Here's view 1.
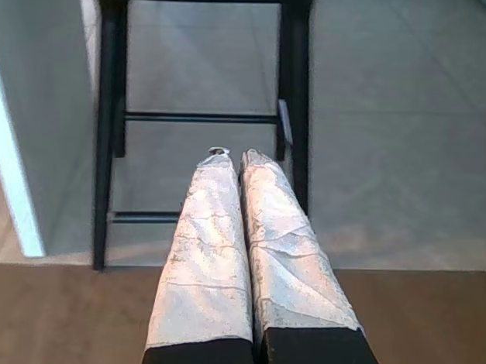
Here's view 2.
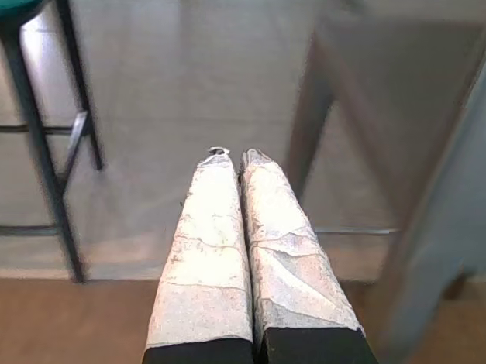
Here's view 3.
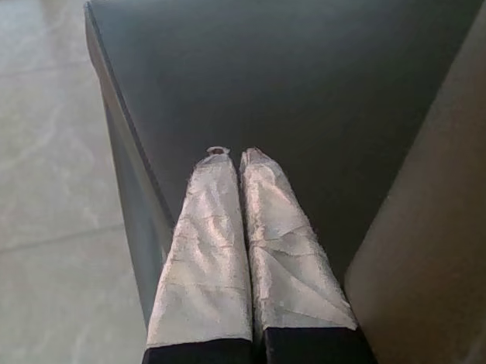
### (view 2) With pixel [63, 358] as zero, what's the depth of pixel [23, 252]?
Roughly 0.173 meters farther from the camera.

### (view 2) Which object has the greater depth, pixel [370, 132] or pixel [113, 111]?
The farther one is pixel [113, 111].

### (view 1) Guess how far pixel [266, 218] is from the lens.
Roughly 0.104 meters from the viewpoint.

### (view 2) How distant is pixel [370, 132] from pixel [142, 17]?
They're about 1.814 meters apart.

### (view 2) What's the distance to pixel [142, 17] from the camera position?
Looks like 2.086 meters.

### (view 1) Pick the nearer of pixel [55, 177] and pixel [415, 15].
The nearer one is pixel [55, 177].

